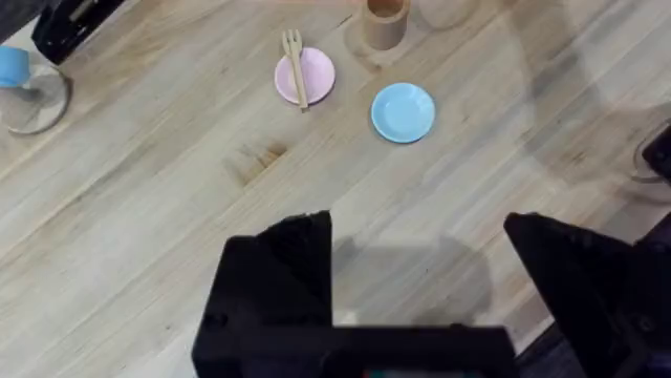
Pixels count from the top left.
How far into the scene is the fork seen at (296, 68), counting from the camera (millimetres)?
Approx. 501 mm

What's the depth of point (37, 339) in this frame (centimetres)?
Approx. 46.4 cm

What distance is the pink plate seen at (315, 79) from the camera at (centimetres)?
Approx. 50.0 cm

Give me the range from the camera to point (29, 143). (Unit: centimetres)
Approx. 51.6 cm

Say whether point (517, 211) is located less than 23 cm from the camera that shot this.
No

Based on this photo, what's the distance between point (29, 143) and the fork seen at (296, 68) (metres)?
Approx. 0.375 m

